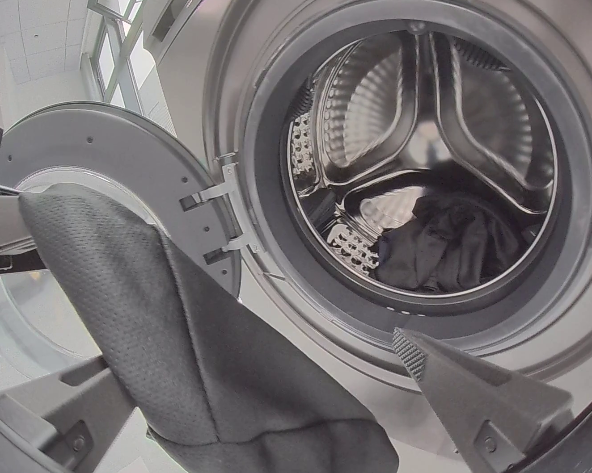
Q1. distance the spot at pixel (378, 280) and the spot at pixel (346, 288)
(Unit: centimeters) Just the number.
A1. 6.1

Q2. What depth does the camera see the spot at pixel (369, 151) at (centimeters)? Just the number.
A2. 44.2

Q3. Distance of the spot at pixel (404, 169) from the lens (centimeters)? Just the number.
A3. 41.0

